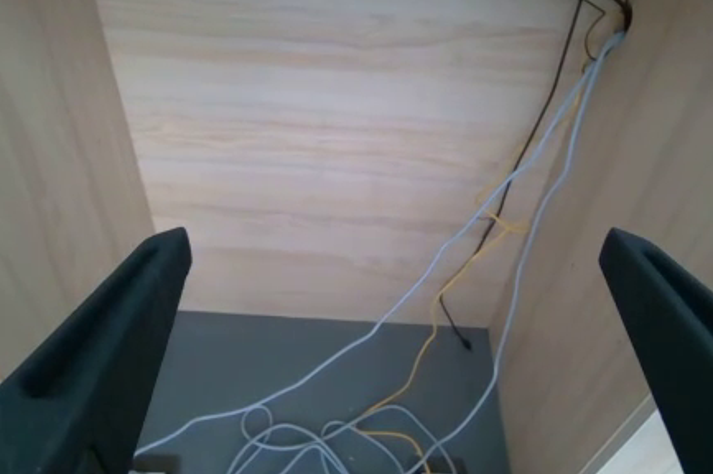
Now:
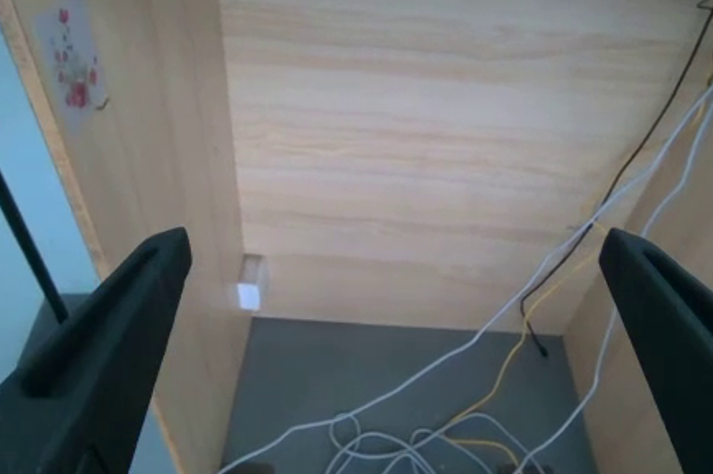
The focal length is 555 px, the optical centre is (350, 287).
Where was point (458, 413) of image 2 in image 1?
[372, 405]
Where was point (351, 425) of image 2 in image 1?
[264, 417]
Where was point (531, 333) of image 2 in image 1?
[451, 325]
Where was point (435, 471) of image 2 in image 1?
[342, 462]
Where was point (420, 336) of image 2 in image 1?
[343, 329]
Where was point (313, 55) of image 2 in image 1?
[193, 46]
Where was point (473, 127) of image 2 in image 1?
[363, 117]
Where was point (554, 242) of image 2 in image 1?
[463, 234]
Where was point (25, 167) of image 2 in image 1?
out of view
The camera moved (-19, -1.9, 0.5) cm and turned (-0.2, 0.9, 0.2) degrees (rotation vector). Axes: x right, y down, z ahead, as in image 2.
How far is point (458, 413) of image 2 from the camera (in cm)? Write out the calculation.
Same point in image 1: (372, 405)
Lens distortion: small
With the camera's turn undone = (372, 405) rotated by (0.2, -0.9, -0.2) degrees = (364, 403)
Disparity in x = 364 − 458 = -94 px
Pixels from centre = 364 − 350 = 14 px
Depth = (focal length × move right − pixels from centre × move ahead) / disparity = (555 × (-19) − 14 × 0.5) / (-94) = (-10545 − 7) / (-94) = -10552 / (-94) = 112.3 cm
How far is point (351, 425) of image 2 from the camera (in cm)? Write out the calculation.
Same point in image 1: (264, 417)
Lens distortion: small
With the camera's turn undone = (264, 417) rotated by (0.2, -0.9, -0.2) degrees = (256, 416)
Disparity in x = 256 − 351 = -95 px
Pixels from centre = 256 − 350 = -94 px
Depth = (focal length × move right − pixels from centre × move ahead) / disparity = (555 × (-19) − (-94) × 0.5) / (-95) = (-10545 − (-47)) / (-95) = -10498 / (-95) = 110.5 cm
